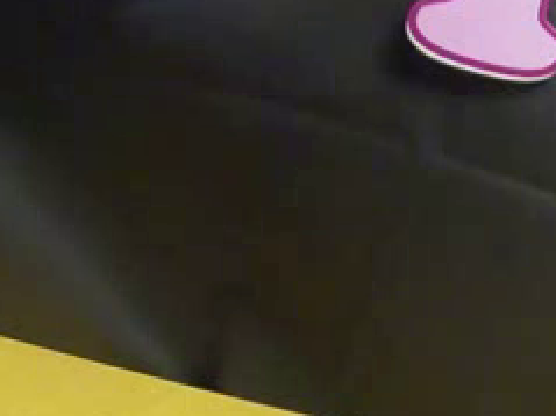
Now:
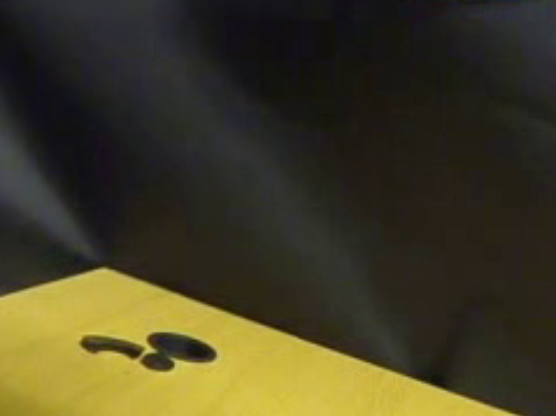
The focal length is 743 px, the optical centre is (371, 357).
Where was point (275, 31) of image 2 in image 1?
out of view
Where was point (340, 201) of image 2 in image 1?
[70, 208]
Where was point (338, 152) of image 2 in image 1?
[59, 159]
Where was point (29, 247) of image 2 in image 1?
out of view
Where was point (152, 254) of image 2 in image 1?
out of view
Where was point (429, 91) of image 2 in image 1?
[131, 84]
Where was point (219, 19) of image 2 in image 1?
out of view
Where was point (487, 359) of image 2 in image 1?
[253, 357]
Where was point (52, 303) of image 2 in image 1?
out of view
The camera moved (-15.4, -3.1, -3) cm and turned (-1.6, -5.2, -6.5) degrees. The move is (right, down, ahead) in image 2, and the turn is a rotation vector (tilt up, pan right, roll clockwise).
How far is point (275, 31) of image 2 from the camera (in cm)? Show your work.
Same point in image 1: out of view, so can't triangulate
Depth: about 54.7 cm
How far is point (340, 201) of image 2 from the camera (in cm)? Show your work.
Same point in image 1: (70, 208)
Lens distortion: too large to triangulate
Depth: about 62.0 cm
